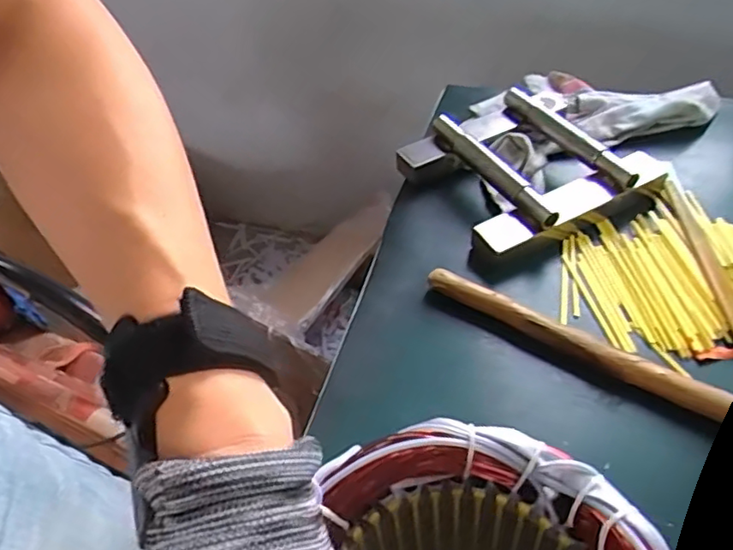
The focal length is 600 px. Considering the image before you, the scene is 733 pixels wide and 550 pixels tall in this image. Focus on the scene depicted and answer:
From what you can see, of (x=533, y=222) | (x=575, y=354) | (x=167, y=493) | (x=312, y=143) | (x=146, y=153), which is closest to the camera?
(x=167, y=493)

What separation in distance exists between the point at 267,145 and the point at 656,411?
1516mm

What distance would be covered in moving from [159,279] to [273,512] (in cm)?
8.4

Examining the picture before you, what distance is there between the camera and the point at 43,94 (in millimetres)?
221

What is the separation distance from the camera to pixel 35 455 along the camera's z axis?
0.404m

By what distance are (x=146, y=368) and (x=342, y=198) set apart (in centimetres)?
152.8

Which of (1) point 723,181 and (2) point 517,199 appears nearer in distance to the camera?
(2) point 517,199

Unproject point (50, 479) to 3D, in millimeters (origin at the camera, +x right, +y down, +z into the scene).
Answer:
(-215, 139, 406)

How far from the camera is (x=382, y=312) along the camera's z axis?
1.734 feet

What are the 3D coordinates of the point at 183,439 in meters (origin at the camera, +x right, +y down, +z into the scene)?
(-0.055, 0.049, 0.178)

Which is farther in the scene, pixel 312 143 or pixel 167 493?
pixel 312 143

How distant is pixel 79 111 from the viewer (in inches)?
8.73

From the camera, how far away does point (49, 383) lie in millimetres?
719

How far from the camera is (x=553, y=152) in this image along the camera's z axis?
632 mm

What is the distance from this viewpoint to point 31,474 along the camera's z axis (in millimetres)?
387

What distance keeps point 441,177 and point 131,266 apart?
0.465m

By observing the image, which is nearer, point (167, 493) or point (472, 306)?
point (167, 493)

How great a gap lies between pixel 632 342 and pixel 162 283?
0.395m

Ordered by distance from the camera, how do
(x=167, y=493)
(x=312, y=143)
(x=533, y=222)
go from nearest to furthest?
(x=167, y=493) < (x=533, y=222) < (x=312, y=143)

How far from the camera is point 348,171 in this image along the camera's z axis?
5.405 ft

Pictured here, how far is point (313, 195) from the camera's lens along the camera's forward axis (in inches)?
68.40

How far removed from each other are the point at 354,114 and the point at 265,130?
0.314 meters

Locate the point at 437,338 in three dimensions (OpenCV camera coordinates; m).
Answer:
(0.059, 0.053, 0.500)
